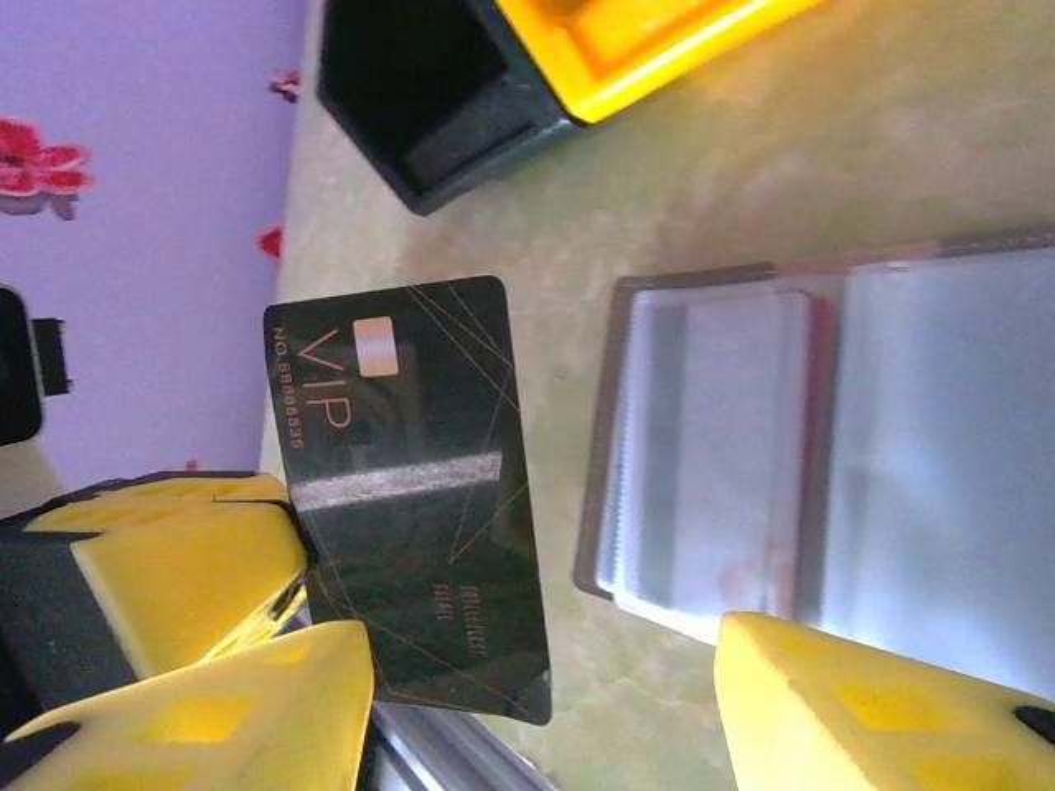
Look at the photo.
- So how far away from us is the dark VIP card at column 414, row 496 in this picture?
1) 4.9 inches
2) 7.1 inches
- 1) 4.9 inches
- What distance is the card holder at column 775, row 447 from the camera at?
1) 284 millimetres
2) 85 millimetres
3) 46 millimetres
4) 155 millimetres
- 4) 155 millimetres
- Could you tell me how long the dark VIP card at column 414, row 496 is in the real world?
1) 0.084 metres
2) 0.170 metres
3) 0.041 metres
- 1) 0.084 metres
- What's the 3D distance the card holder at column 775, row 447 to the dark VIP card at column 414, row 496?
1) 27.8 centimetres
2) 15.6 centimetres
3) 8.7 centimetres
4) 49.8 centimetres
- 3) 8.7 centimetres
